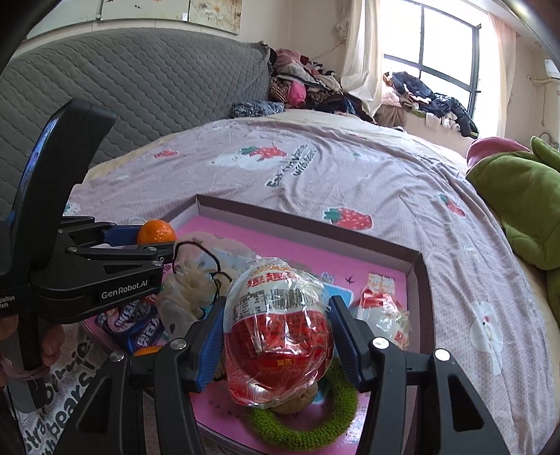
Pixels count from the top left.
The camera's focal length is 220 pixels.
From this vantage point, how far off is the spot at pixel (315, 98)? Measure in m. 1.556
In terms of distance from the camera, by what margin does the spot at pixel (453, 311) exceed the spot at pixel (313, 371)? Measure in m. 0.098
Tell me which of the spot at pixel (268, 165) and the spot at pixel (249, 243) is more distant from the lens. spot at pixel (268, 165)
What's the distance from my viewpoint to the spot at pixel (411, 119)? Measure in m. 1.989
At what distance from the camera does the spot at pixel (373, 212) appear? Measure in m. 0.326
